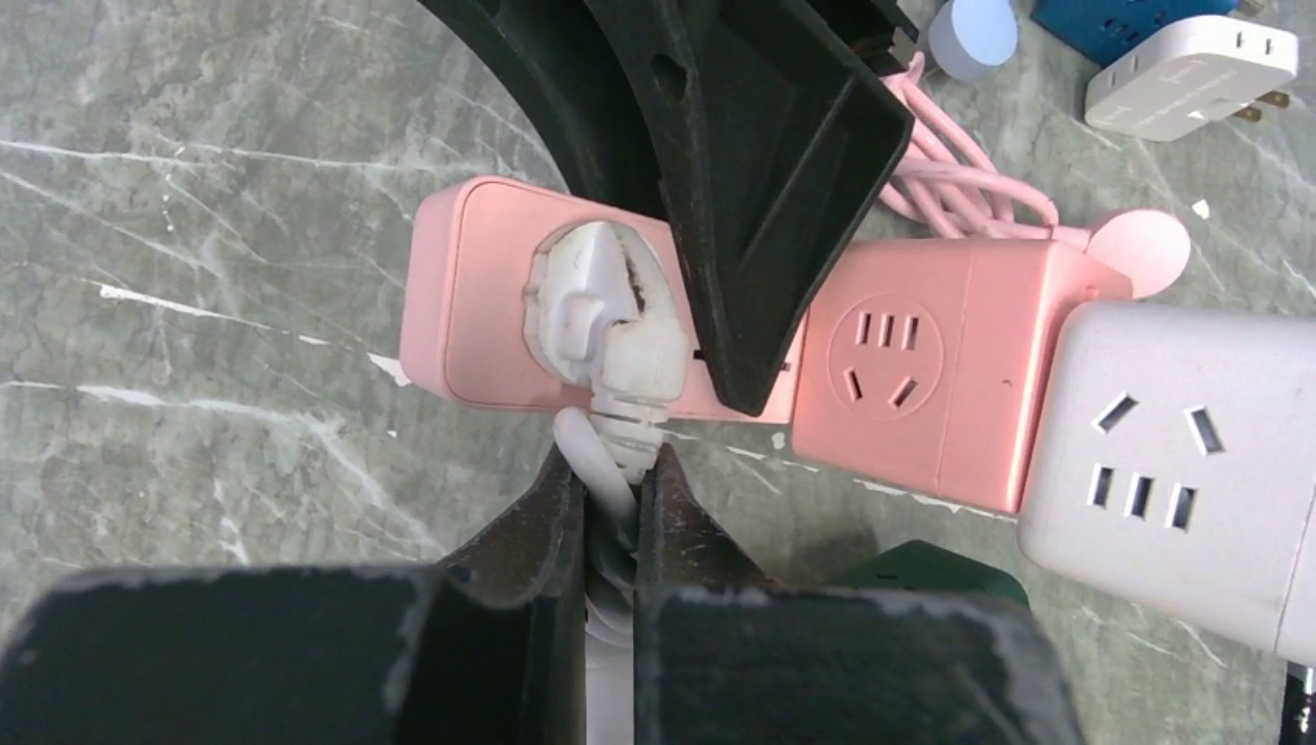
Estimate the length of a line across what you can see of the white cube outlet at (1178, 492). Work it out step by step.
Physical span ≈ 5.4 cm
Edges: (1164, 611), (1201, 311)
Span in the image = √((1201 − 1164)² + (611 − 311)²) = 302 px
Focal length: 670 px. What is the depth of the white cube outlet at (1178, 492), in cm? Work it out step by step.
Depth = focal length × physical span / span in the image = 670 × 5.4 / 302 = 12.0 cm
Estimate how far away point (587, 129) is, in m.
0.165
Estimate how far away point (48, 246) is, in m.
0.270
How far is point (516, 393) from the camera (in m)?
0.132
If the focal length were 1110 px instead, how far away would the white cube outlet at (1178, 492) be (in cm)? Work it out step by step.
Depth = focal length × physical span / span in the image = 1110 × 5.4 / 302 = 19.8 cm
